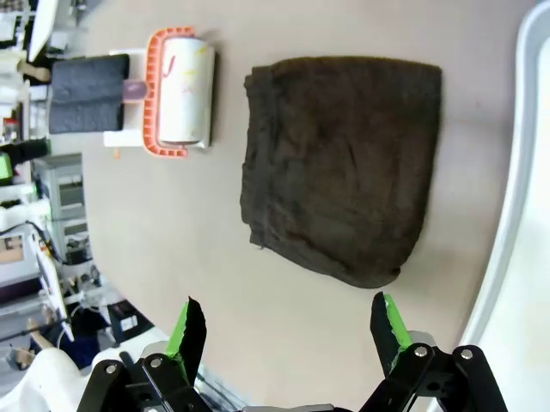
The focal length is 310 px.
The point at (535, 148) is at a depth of 0.14 m.
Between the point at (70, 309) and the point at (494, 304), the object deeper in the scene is the point at (70, 309).
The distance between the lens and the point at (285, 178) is 0.26 m.
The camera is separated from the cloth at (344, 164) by 0.23 m.
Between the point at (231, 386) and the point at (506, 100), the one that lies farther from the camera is the point at (231, 386).
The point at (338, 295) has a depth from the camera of 0.26 m.
